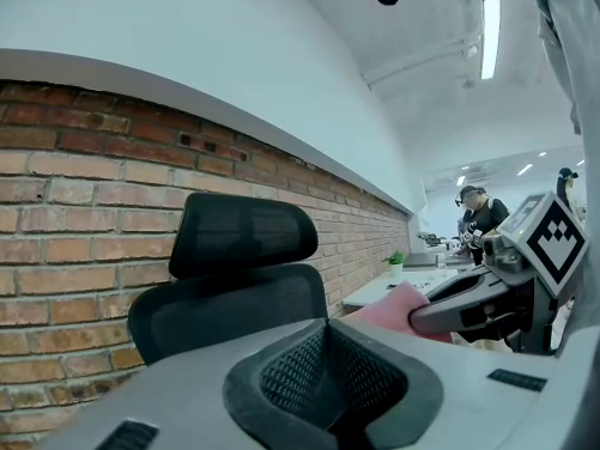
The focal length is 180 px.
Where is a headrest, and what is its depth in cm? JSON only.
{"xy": [224, 233], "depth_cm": 35.7}
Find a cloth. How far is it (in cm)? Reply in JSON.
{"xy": [389, 314], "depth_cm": 17.5}
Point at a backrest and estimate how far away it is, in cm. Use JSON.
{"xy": [226, 295], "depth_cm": 41.1}
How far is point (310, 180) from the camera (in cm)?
90.3
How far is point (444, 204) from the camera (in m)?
3.86
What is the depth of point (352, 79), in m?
1.37
